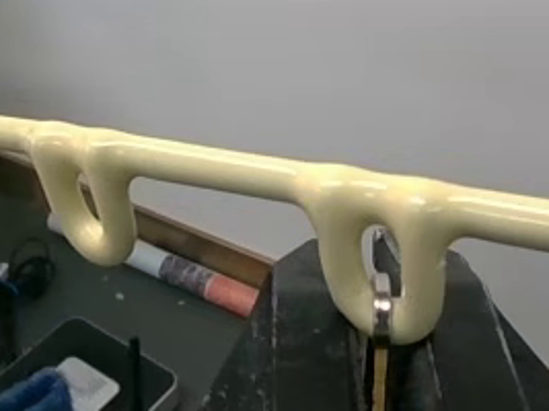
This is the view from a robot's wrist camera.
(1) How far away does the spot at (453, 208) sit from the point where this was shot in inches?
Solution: Roughly 3 in.
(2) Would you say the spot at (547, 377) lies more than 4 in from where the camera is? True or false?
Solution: False.
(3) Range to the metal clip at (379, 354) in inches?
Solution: Roughly 3 in.
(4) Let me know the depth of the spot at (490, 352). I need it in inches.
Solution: Roughly 3 in.
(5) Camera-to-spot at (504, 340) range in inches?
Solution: Roughly 3 in.
